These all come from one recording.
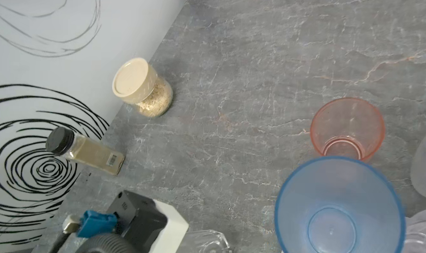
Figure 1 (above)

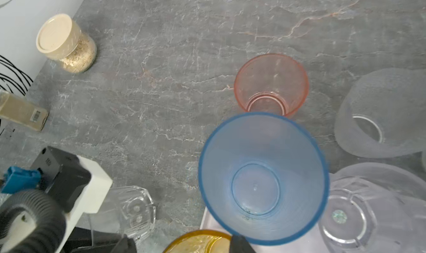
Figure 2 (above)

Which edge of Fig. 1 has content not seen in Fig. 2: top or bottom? Top
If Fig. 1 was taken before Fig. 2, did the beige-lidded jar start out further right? Yes
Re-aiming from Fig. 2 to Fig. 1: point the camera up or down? Up
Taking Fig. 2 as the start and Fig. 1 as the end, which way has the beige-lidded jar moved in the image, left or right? Right
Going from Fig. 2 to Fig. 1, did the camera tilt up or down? Up
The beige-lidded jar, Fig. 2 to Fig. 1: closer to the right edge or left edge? Right edge
